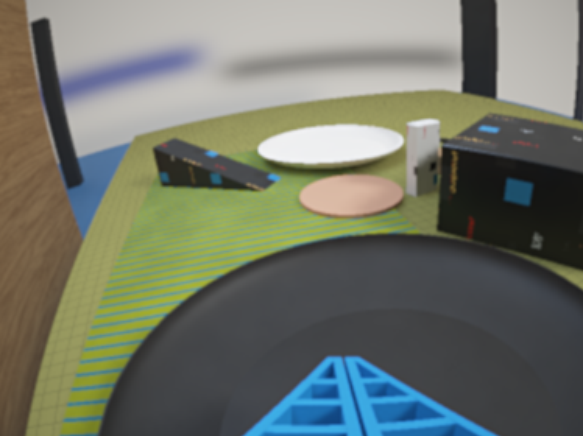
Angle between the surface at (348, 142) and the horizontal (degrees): 2 deg
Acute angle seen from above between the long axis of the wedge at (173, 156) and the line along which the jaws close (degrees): 22 deg
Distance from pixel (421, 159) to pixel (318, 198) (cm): 10.3 cm
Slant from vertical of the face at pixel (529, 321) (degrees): 69 deg
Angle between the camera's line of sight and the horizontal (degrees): 26 deg
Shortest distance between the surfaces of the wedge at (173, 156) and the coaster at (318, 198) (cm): 4.5 cm
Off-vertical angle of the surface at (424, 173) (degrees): 0 deg
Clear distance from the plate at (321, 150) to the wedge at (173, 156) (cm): 1.6 cm
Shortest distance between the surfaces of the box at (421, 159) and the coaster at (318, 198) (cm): 0.6 cm
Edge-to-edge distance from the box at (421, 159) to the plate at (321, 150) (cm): 6.7 cm
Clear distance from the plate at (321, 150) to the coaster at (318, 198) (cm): 1.4 cm
